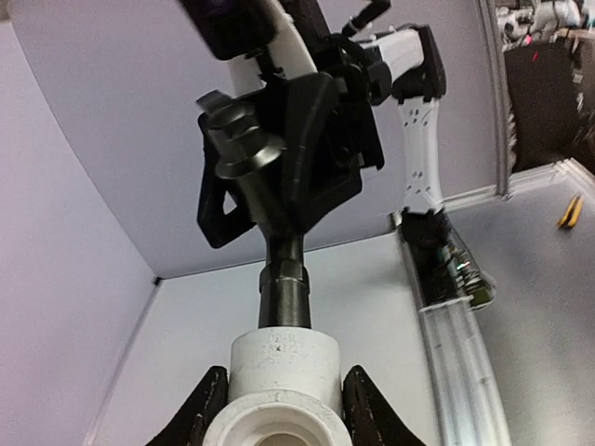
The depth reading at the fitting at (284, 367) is 0.082 m.
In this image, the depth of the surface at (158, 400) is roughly 0.562 m.
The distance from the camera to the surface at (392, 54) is 0.314 m.
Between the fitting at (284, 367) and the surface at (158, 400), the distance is 0.657 m.
